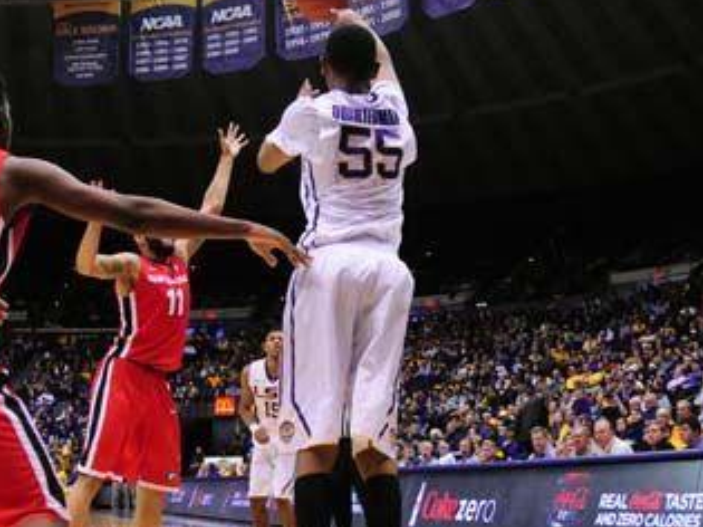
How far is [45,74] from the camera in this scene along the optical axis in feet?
88.3

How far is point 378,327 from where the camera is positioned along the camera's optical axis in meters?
3.82

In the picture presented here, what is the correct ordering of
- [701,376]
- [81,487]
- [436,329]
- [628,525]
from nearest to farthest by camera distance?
1. [81,487]
2. [628,525]
3. [701,376]
4. [436,329]

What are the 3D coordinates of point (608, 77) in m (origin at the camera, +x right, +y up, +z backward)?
(5.18, 3.77, -23.18)

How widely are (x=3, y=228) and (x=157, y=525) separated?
3.00m

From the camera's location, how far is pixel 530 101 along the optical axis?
24.9 meters

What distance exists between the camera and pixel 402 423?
21.5 m

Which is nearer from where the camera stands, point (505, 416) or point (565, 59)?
point (505, 416)

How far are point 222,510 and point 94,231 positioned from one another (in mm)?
13918

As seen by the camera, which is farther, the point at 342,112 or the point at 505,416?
the point at 505,416

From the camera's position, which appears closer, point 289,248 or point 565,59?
point 289,248

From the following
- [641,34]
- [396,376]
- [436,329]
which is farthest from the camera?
[436,329]

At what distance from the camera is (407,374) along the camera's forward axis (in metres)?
25.8

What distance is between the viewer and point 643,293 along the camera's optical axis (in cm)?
2338

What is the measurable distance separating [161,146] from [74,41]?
5.08 meters

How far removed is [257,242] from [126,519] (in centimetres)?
1747

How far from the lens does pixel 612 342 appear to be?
21.5 m

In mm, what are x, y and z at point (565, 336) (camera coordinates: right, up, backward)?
(4388, -1482, -23688)

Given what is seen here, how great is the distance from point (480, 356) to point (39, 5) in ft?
40.8

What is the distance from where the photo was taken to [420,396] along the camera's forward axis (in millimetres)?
24252

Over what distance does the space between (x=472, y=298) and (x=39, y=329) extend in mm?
13506

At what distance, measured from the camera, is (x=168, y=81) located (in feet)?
86.8

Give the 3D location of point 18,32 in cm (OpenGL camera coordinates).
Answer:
(-754, 524, -2575)
